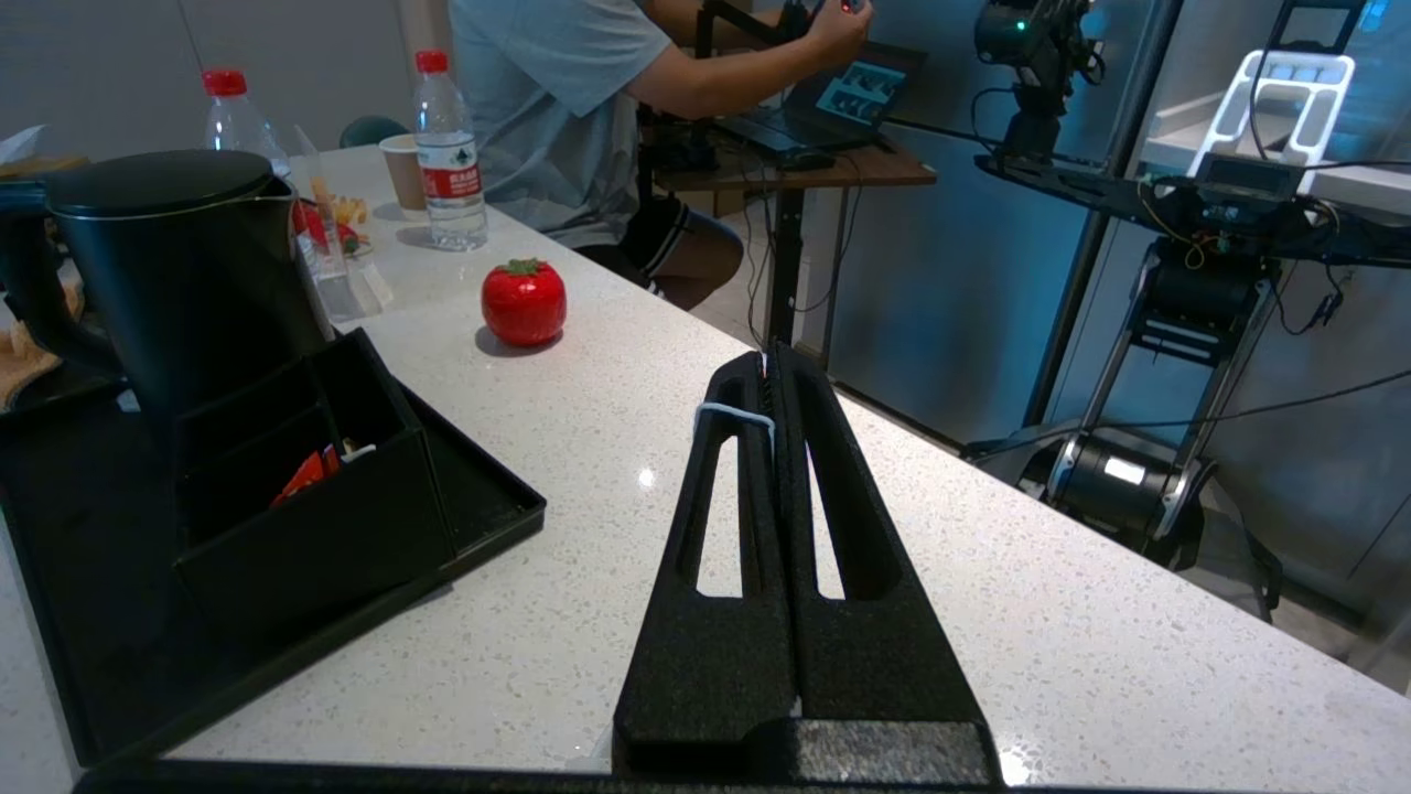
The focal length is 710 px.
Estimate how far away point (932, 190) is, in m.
1.61
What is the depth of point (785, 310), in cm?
164.6
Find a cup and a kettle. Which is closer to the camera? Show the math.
Cup: at (399, 161), depth ≈ 89.1 cm
Kettle: at (173, 218), depth ≈ 41.3 cm
Compare the depths: 41.3 < 89.1
Closer: kettle
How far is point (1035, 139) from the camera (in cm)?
118.3
